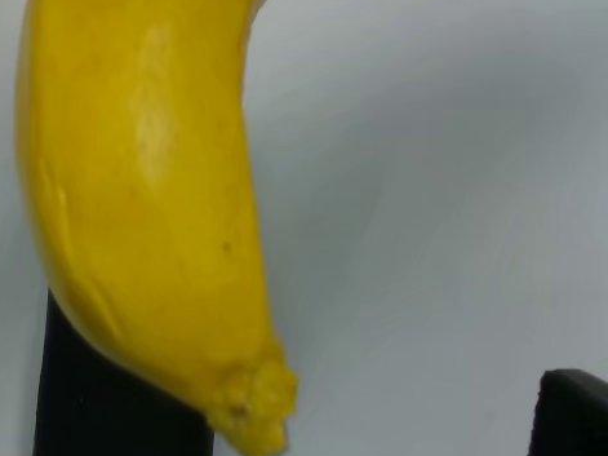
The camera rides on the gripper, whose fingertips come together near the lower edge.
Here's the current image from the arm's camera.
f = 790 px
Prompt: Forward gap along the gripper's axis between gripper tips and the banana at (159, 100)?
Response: ~1.1 inches.

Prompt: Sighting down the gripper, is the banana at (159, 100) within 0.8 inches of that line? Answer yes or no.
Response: No.

